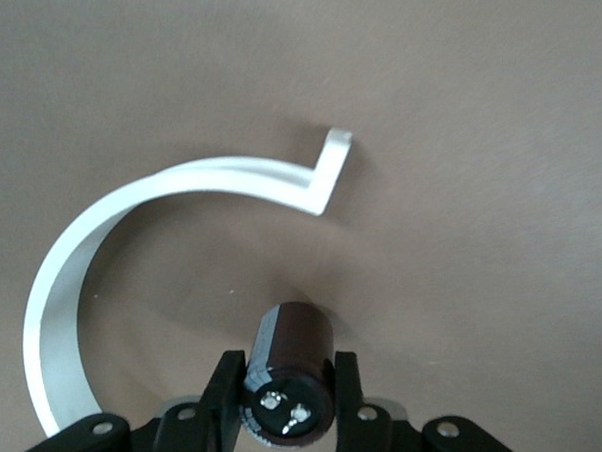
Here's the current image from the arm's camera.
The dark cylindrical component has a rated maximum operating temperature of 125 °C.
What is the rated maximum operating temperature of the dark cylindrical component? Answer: The rated maximum operating temperature of the dark cylindrical component is 125 °C.
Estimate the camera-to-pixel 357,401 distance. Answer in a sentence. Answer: Pixel 357,401 appears at a camera distance of 12.6 centimeters.
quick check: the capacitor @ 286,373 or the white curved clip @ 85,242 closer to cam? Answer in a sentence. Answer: Looking at the capacitor @ 286,373 and the white curved clip @ 85,242, what sits nearer the lens is the capacitor.
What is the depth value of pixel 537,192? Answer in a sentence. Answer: The range from the camera to pixel 537,192 is 16.4 centimeters.
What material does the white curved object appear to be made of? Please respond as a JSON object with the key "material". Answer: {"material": "plastic"}
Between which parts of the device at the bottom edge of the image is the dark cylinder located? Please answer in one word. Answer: Jaws
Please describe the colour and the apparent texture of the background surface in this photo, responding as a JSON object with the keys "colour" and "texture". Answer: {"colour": "greyish brown", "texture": "smooth"}
